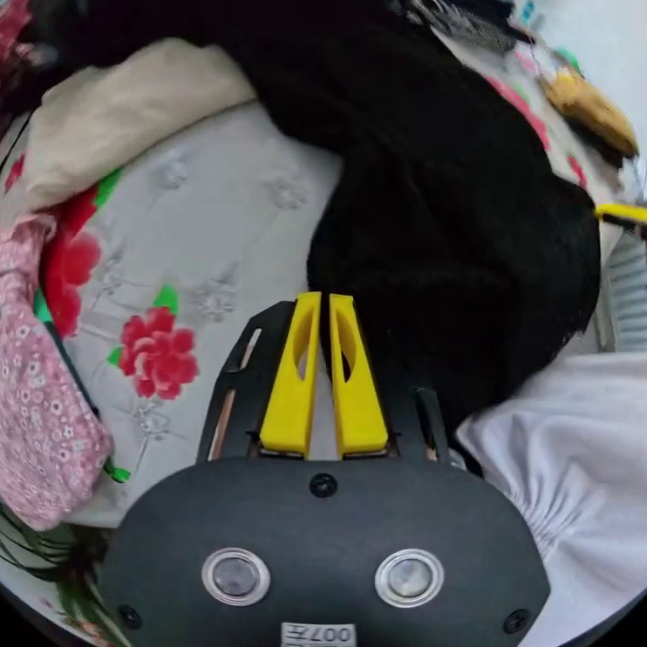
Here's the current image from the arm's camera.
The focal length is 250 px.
> What's the depth to the spot at pixel (171,200)?
A: 101 mm B: 24 mm C: 49 mm D: 208 mm
D
> Find the distance between the spot at pixel (180,394) and the camera.
A: 368 mm B: 202 mm C: 672 mm
B
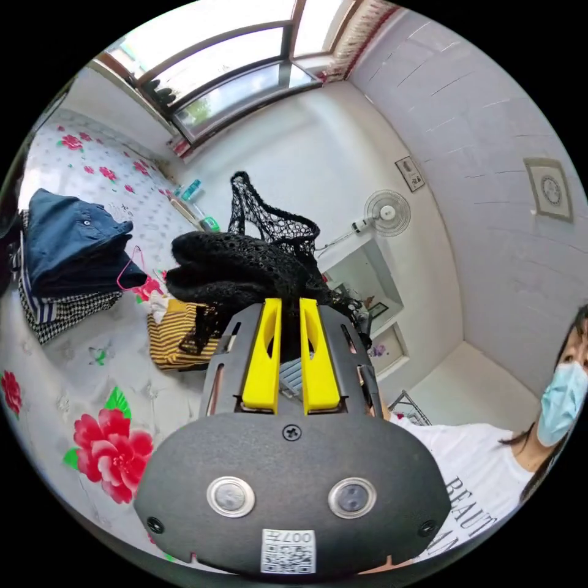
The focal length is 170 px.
> What's the depth to the spot at pixel (283,429)?
A: 46 mm B: 28 mm
A
> Find the distance between the spot at pixel (261,165) and the camera.
A: 942 mm B: 1397 mm C: 2074 mm
B
